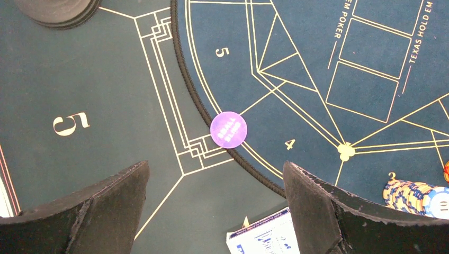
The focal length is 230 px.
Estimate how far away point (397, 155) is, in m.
0.304
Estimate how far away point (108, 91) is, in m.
0.296
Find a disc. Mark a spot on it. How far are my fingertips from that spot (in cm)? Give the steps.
Where the fingertips would meet: pixel (215, 166), depth ≈ 14.8 cm
Disc: pixel (229, 129), depth ≈ 29.2 cm
Ahead = object depth − fingertip depth = 29.2 − 14.8 = 14.4 cm
Right of the fingertips ≈ 0.9 cm
Down from the fingertips ≈ -2.3 cm
Total distance = √(ahead² + right² + down²) = √(14.4² + 0.9² + (-2.3)²) = 14.6 cm
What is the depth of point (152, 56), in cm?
29.9
